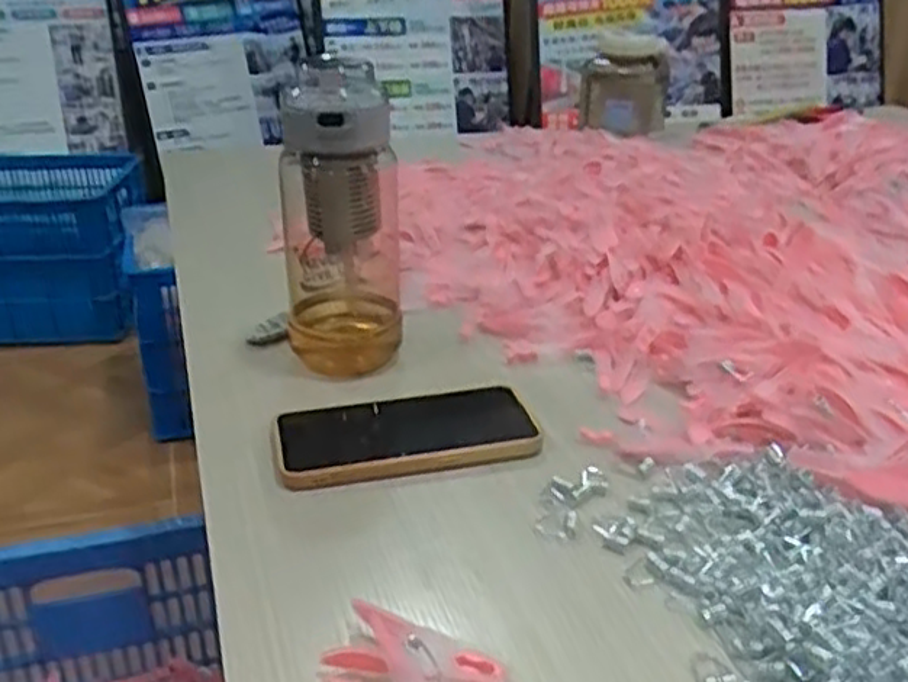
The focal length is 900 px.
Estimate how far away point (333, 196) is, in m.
0.578
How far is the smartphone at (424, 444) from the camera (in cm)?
55.4
